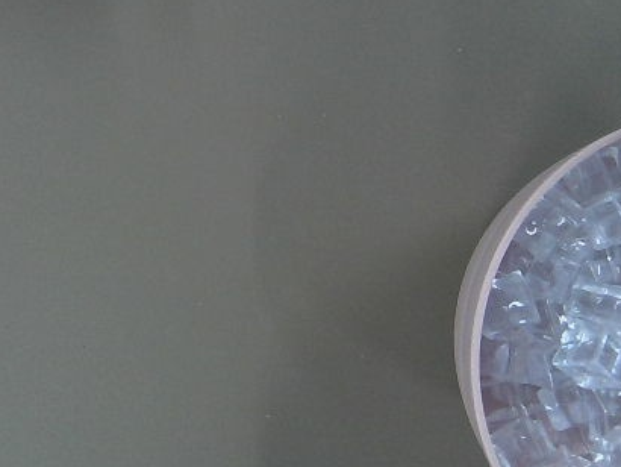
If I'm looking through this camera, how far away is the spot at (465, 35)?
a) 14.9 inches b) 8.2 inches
a) 14.9 inches
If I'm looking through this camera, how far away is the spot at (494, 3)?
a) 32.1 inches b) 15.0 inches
b) 15.0 inches
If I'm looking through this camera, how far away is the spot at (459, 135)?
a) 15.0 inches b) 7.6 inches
a) 15.0 inches
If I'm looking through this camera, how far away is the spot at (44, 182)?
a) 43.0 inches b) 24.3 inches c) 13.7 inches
c) 13.7 inches
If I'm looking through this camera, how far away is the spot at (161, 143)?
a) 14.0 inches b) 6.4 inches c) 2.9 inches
a) 14.0 inches
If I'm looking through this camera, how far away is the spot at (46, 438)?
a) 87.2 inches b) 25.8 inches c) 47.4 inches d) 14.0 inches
d) 14.0 inches
